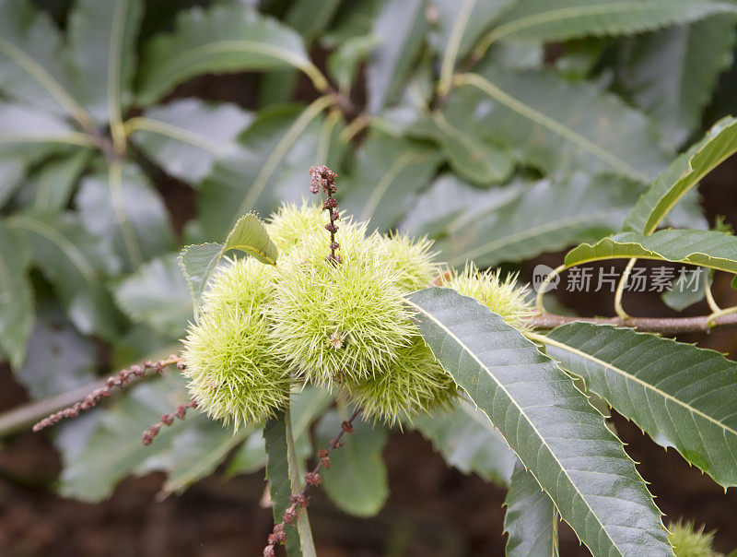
(1) How do the spiny husk at [237, 349] and the surface at [426, 65] compare, which is closer to the camera?
Solution: spiny husk at [237, 349]
(2) distance camera the serrated green leaf at [561, 124]
Measure in meters. Number only.
Solution: 0.523
(3) what depth is the glossy dark green leaf at [539, 219] at
Measure in meters. Number only.
Solution: 0.466
(4) Estimate depth: the brown twig at [105, 389]. Measure in meters. Number only.
Solution: 0.316
(5) Tell me how far it is between the serrated green leaf at [561, 124] and the glossy dark green leaf at [539, 219]. Measure in meters. Number only.
Solution: 0.085
(6) How far off is the surface at [113, 441] from whoever took this picture (meters)? Number only.
Solution: 0.561
(7) Could you estimate how far the brown flower spike at [328, 204] is from the camera (meters)? Number only.
Solution: 0.300
(8) depth of the surface at [104, 200]
Measure in meters. Number only.
Solution: 0.621
